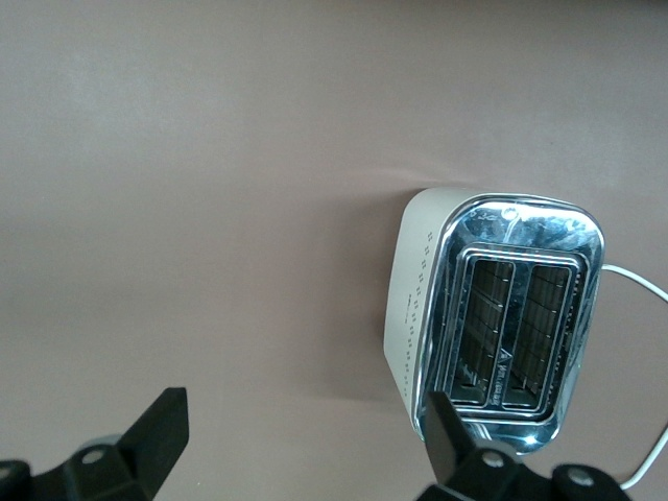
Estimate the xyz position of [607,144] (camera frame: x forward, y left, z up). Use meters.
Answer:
(0.509, -0.345, 0.137)

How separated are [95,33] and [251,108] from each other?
187 mm

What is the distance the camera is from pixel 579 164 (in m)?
0.512

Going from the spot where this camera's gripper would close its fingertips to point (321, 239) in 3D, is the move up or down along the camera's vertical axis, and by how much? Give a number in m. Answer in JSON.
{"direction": "up", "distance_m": 0.076}

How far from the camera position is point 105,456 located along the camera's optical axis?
105 mm

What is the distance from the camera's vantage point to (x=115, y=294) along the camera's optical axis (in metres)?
0.510

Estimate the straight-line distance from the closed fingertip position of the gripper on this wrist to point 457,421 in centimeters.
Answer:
6.4

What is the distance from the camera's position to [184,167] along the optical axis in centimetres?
48.3

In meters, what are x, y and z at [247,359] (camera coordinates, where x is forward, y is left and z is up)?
(0.539, 0.119, -0.144)

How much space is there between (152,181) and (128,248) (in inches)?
3.57

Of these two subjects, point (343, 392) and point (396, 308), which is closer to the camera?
point (396, 308)

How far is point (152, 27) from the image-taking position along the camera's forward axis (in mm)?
450

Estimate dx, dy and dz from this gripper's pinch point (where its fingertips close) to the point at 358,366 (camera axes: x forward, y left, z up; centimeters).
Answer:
(38.8, -4.0, -9.7)

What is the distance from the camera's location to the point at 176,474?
0.568 metres

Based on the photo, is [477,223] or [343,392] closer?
[477,223]

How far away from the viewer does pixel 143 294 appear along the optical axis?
51.2 centimetres

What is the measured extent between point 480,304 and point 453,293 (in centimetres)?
6.4

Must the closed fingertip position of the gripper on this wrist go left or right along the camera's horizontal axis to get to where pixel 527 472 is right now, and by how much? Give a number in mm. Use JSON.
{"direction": "right", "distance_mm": 61}

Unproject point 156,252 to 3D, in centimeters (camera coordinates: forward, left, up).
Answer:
(50.2, 22.5, 0.0)

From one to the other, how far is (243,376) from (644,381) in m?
0.574

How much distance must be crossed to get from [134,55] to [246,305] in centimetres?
32.1

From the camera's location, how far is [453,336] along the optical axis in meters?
0.364

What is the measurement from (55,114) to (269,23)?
268 millimetres

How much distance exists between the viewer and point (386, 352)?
0.505m

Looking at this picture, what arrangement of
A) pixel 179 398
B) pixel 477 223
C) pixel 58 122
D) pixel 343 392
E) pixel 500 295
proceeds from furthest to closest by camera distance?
1. pixel 343 392
2. pixel 58 122
3. pixel 500 295
4. pixel 477 223
5. pixel 179 398

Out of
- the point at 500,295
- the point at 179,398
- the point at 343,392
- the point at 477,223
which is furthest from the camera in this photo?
the point at 343,392
